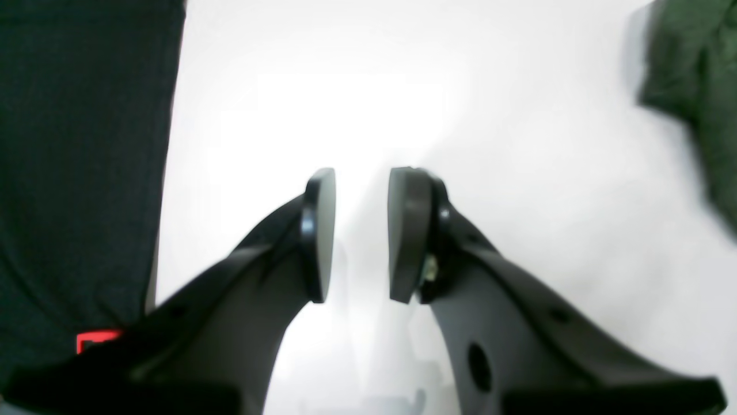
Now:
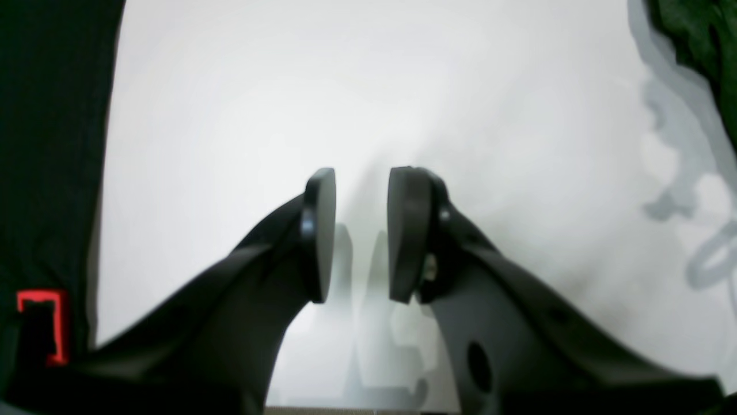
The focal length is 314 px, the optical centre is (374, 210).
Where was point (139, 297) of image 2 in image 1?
hidden
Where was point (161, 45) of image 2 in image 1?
[211, 108]
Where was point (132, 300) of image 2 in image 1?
hidden
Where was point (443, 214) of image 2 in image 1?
on the gripper
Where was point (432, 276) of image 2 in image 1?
on the gripper
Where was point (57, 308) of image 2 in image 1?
hidden
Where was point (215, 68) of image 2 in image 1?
[259, 127]
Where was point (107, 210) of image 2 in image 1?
[164, 256]
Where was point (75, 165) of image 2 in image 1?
[135, 216]
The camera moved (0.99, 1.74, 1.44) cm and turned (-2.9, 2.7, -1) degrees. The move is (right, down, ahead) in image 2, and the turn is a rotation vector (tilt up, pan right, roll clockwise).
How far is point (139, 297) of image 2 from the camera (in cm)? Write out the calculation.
Same point in image 1: hidden, so can't triangulate
Depth ≈ 17.9 cm
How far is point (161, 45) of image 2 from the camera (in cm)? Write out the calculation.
Same point in image 1: (211, 108)
Lens distortion: small
Without the rotation = (211, 108) rotated by (2.9, -2.7, 1) degrees = (191, 84)
Shift in y = 84 - 45 = 39 px
Pixels from centre = 84 - 210 = -126 px
Depth = (focal length × move down - pixels from centre × move ahead) / shift = (314 × 1.74 - (-126) × 1.44) / 39 = (546.36 - (-181.44)) / 39 = 727.8 / 39 = 18.7 cm
